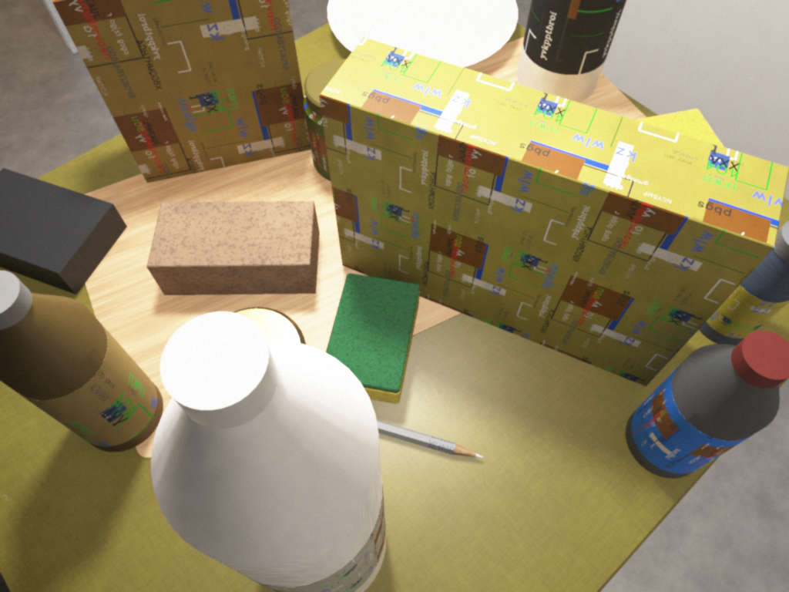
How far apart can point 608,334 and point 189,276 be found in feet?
1.113

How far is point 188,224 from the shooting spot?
1.713 ft

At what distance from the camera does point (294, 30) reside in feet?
6.110

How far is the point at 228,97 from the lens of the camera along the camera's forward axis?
547 millimetres

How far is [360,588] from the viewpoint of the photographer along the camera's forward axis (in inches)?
15.71

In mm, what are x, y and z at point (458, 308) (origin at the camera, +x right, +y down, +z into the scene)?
(55, 11, 527)

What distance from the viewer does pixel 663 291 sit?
0.396 metres

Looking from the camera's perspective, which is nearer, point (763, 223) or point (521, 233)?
point (763, 223)

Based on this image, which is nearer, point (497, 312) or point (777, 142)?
point (497, 312)

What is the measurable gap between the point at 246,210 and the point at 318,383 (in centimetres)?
34.6

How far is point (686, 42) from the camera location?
96.2cm

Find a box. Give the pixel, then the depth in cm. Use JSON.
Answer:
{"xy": [541, 208], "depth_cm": 38.3}

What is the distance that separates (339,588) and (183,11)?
421mm

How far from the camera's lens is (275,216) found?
1.728 ft

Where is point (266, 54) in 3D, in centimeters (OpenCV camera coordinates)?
(-10.8, -20.4, 52.1)

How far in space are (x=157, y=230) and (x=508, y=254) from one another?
294 millimetres

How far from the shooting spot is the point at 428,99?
385mm

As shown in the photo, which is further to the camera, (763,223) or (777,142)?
(777,142)
